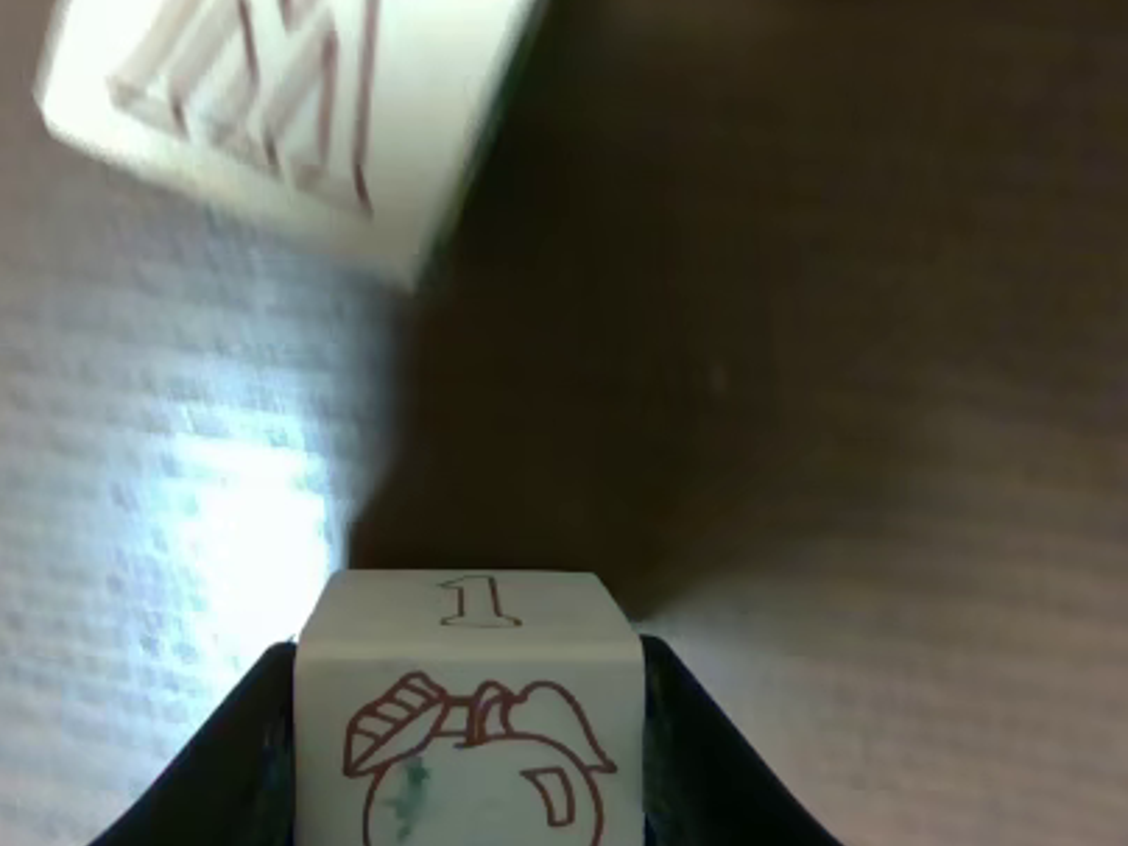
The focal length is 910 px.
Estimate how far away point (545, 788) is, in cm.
7.9
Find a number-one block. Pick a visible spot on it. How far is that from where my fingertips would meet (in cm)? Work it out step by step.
Where the fingertips would meet: at (453, 728), depth ≈ 9.5 cm
Number-one block: at (467, 668), depth ≈ 7.8 cm
Ahead = object depth - fingertip depth = 7.8 - 9.5 = -1.7 cm
Right of the fingertips ≈ 0.1 cm
Down from the fingertips ≈ -1.1 cm
Straight-line distance = sqrt(ahead^2 + right^2 + down^2) = sqrt((-1.7)^2 + 0.1^2 + (-1.1)^2) = 2.0 cm
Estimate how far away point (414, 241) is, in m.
0.07
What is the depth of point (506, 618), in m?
0.09
